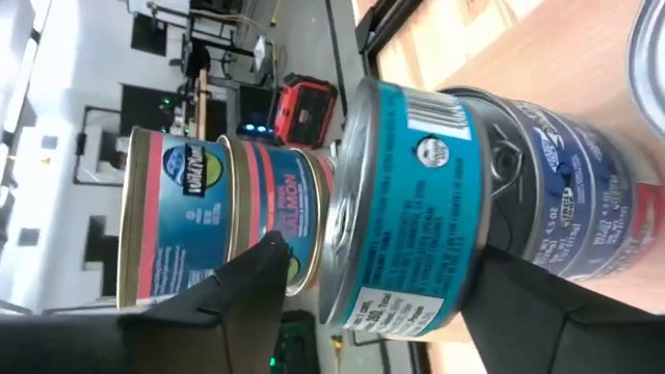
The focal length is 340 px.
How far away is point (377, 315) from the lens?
0.093 meters

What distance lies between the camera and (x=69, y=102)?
3712 mm

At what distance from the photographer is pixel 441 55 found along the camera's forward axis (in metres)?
0.459

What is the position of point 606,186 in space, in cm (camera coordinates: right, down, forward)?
(10.0, -0.2, 12.3)

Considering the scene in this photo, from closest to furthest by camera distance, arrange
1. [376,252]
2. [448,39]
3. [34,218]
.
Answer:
[376,252]
[448,39]
[34,218]

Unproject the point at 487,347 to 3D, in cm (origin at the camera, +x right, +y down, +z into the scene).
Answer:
(3.7, 3.8, 8.2)

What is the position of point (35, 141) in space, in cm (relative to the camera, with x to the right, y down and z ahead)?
(-327.6, -53.7, 363.7)

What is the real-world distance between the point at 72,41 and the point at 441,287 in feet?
16.396

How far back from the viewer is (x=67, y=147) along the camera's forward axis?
3.764 metres

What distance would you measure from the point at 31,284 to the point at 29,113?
182.9 cm

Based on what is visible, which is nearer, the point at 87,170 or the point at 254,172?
the point at 254,172

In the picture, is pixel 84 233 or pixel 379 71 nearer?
pixel 379 71

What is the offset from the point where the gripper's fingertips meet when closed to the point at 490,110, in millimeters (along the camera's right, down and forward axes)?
(44, -47, 7)

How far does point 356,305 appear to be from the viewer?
0.091m

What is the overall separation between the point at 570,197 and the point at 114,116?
4756 mm

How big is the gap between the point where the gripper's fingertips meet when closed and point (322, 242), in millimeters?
54

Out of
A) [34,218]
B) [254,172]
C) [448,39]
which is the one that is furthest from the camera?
[34,218]

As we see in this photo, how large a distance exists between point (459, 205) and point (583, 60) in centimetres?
15.8

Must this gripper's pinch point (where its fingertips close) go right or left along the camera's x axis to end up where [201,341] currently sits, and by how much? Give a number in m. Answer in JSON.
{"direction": "left", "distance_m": 0.031}

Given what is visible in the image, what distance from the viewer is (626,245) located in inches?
5.26

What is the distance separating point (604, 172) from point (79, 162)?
4.764 metres

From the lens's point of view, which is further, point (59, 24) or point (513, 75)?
point (59, 24)

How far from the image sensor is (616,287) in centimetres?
15.4

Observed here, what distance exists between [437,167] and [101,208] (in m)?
4.731

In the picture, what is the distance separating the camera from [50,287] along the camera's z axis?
12.004ft

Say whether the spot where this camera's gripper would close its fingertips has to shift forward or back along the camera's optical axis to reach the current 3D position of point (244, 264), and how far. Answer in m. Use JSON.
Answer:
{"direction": "back", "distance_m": 0.029}

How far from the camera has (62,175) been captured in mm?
3743
